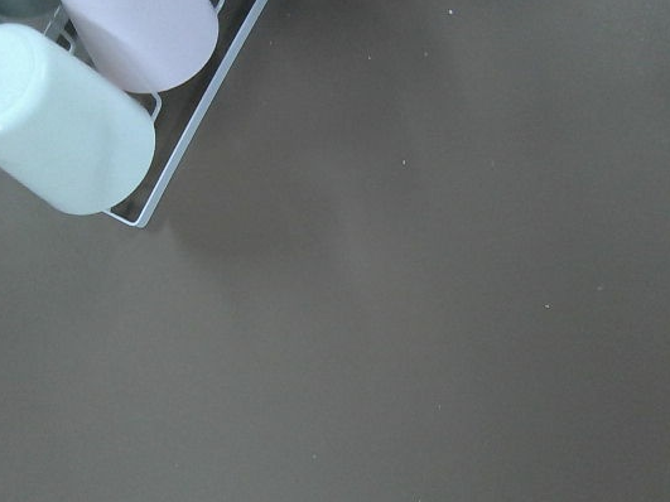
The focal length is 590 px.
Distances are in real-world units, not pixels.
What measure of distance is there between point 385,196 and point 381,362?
0.366 feet

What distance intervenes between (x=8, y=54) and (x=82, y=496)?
292 millimetres

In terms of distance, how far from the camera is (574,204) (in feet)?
1.276

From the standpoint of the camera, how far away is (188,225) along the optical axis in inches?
16.00

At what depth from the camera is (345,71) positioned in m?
0.406

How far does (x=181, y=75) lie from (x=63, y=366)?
220mm

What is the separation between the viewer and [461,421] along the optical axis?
0.384 metres

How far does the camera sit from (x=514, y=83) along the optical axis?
1.302 feet

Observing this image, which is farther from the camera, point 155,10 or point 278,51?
point 278,51

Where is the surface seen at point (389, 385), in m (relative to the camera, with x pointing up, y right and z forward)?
(-0.088, 0.036, 0.389)

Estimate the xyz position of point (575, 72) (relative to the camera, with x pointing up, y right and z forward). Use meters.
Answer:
(0.121, 0.163, 0.394)

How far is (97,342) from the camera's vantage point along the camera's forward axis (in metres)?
0.405

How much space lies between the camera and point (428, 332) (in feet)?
1.279

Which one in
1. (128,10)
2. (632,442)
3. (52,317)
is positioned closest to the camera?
(128,10)

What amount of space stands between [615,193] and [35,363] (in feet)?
1.342

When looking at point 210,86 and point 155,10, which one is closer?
point 155,10

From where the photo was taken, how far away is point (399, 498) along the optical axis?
15.11 inches

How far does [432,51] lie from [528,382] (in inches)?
9.12

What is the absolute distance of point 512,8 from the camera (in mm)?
400

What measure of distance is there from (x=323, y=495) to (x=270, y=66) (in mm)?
293

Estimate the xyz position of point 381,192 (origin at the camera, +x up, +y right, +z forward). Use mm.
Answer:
(40, 32, 399)

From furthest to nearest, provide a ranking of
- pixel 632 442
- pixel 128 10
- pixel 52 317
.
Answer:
pixel 52 317 > pixel 632 442 > pixel 128 10

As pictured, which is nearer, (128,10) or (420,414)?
(128,10)
